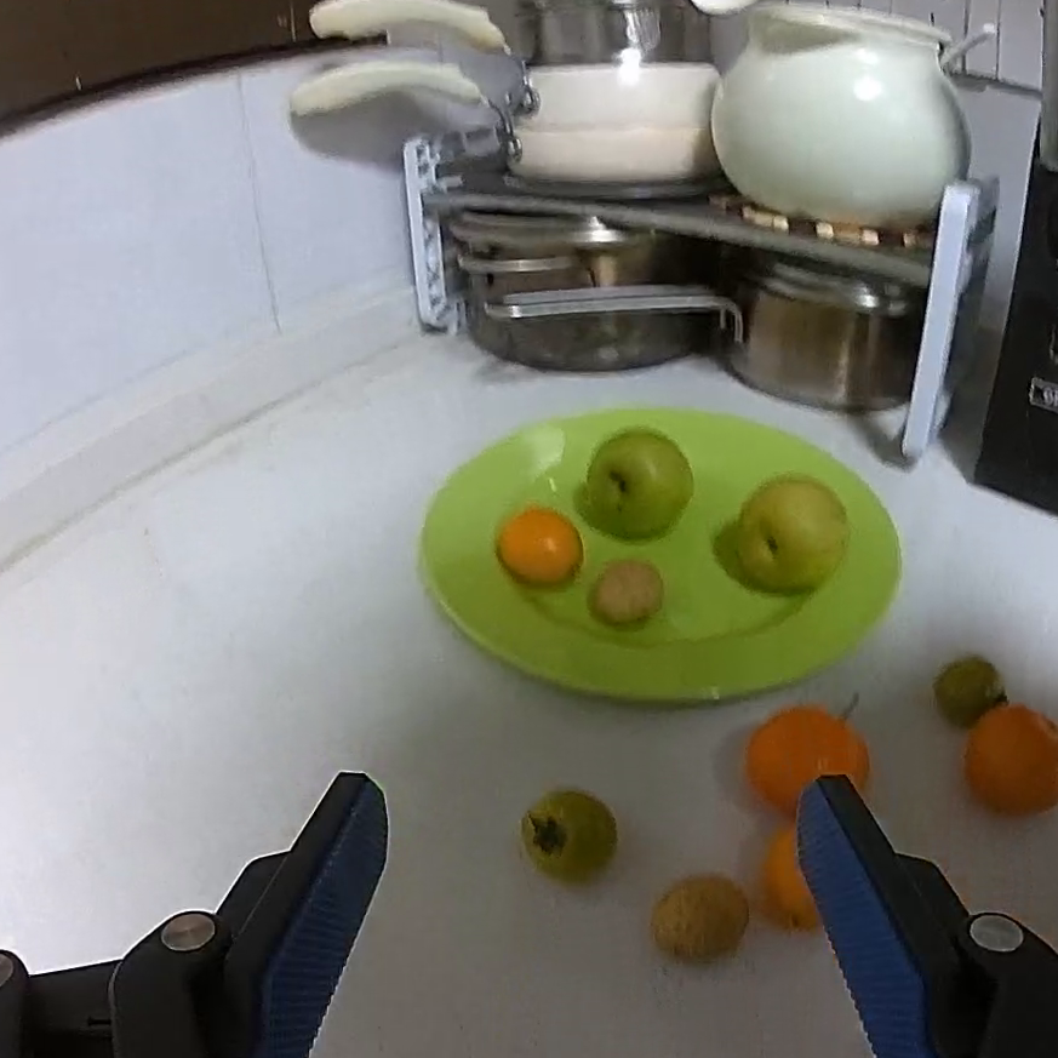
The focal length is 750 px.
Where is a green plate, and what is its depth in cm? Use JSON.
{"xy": [724, 638], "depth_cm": 29.9}
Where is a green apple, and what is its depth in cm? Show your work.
Location: (636, 490)
Endpoints: (621, 537), (656, 431)
Span in the image = √((656 − 621)² + (537 − 431)²) = 112 px
Real span ≈ 5.2 cm
Depth = focal length × real span / span in the image = 750 × 5.2 / 112 = 34.8 cm
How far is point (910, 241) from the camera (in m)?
0.364
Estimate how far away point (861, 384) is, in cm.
45.6
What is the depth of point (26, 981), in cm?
6.0
